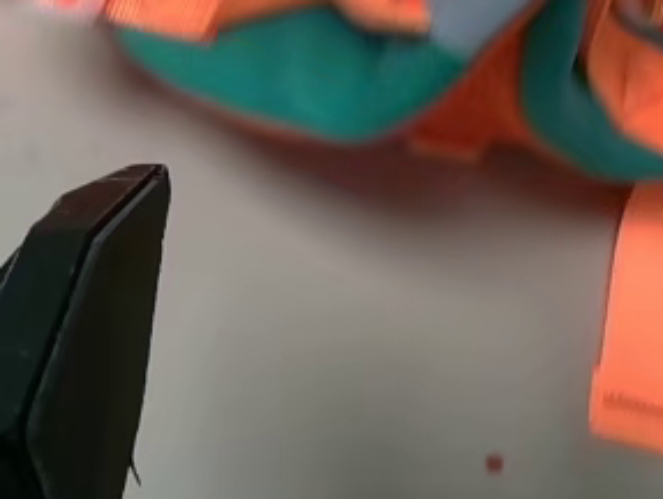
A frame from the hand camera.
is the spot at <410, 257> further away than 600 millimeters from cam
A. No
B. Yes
A
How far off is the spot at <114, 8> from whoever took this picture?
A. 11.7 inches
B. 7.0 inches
B
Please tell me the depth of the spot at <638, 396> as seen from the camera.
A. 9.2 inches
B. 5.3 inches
A
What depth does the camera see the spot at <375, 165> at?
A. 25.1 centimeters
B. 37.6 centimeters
A
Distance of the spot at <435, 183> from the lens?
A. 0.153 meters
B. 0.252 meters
B
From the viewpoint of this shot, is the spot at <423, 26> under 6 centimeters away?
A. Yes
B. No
B
